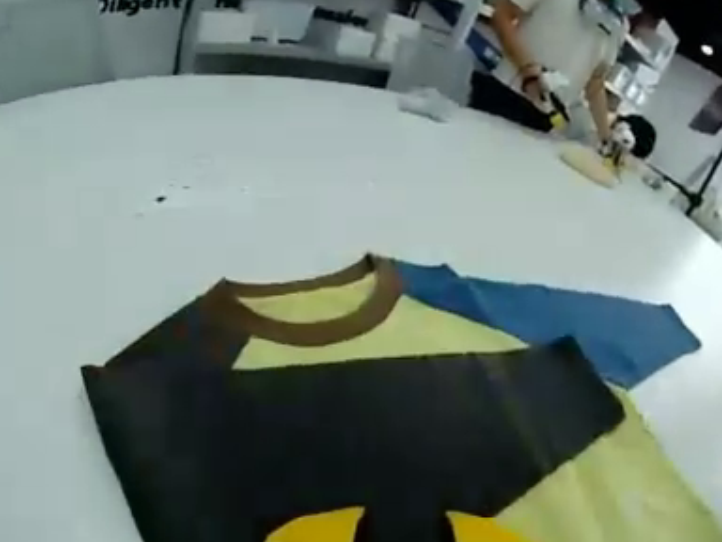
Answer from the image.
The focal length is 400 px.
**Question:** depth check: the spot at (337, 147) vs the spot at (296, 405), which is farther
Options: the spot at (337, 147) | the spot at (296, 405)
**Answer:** the spot at (337, 147)

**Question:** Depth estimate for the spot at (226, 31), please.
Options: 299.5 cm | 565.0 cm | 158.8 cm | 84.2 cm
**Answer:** 158.8 cm

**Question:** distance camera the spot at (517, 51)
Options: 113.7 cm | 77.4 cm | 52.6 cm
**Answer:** 113.7 cm

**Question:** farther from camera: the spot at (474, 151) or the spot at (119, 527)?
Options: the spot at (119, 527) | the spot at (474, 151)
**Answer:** the spot at (474, 151)

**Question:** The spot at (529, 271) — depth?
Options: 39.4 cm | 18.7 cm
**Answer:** 39.4 cm

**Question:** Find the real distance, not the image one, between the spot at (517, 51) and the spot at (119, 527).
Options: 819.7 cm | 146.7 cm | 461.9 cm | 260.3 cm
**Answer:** 146.7 cm

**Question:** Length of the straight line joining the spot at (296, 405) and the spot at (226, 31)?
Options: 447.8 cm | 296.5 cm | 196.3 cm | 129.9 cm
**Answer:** 196.3 cm

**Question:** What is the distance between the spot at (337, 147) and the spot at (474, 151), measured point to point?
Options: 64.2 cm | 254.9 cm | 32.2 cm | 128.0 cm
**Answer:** 32.2 cm

